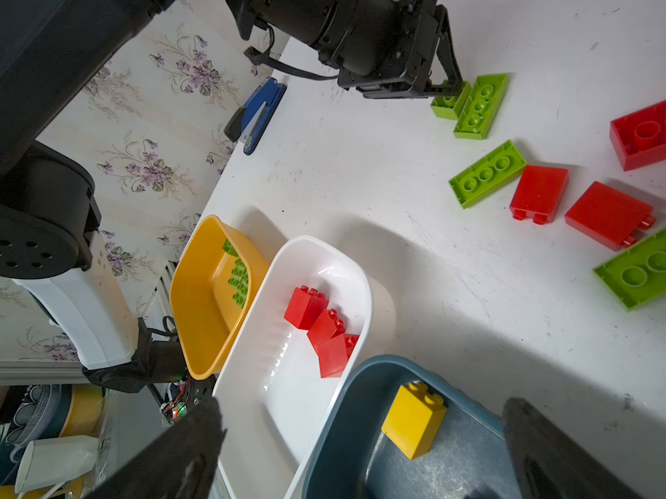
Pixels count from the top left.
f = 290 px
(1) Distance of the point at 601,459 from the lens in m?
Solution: approx. 0.169 m
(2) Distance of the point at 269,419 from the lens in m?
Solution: approx. 0.378 m
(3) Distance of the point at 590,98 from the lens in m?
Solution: approx. 0.226 m
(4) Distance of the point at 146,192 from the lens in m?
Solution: approx. 0.710 m
